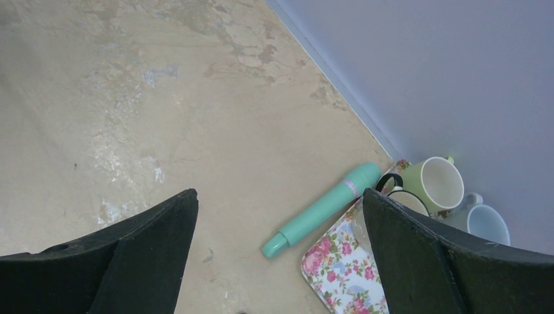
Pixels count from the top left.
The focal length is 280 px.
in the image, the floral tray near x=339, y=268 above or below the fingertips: Below.
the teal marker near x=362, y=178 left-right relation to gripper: Right.
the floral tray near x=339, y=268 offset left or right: 91 mm right.
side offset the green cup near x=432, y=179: 249 mm right.
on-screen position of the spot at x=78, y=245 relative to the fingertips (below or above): Below.
